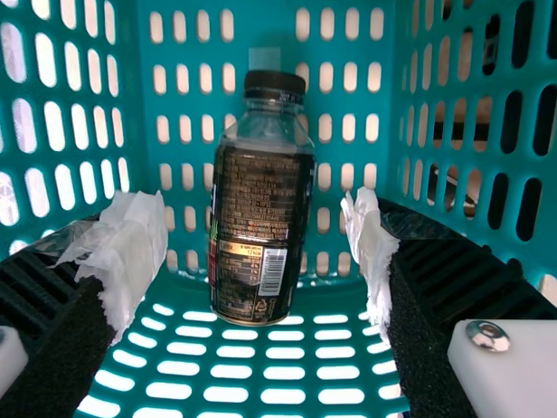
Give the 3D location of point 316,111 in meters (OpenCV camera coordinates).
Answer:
(0.030, -0.075, 0.271)

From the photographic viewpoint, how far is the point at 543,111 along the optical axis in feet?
0.433

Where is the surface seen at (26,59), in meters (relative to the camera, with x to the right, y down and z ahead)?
(-0.125, -0.074, 0.173)

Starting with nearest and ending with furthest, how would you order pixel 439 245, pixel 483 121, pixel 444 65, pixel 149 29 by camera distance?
pixel 439 245 → pixel 483 121 → pixel 444 65 → pixel 149 29

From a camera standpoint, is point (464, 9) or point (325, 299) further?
point (325, 299)

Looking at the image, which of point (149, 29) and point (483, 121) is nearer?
point (483, 121)

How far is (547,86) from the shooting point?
12.8 cm

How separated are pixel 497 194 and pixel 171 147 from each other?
0.745ft

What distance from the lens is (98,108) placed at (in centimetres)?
22.5

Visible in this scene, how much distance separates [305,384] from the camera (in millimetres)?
220

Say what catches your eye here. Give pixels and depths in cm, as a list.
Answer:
- coffee bottle [259,219]: 21.7 cm

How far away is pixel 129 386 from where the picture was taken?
0.210 m

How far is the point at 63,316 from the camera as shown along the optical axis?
78mm

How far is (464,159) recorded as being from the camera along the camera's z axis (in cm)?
17.8

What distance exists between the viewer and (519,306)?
0.077m

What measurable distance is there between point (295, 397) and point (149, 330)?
0.115 metres

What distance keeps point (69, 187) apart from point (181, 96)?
0.112 metres

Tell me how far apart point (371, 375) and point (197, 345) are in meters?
0.118
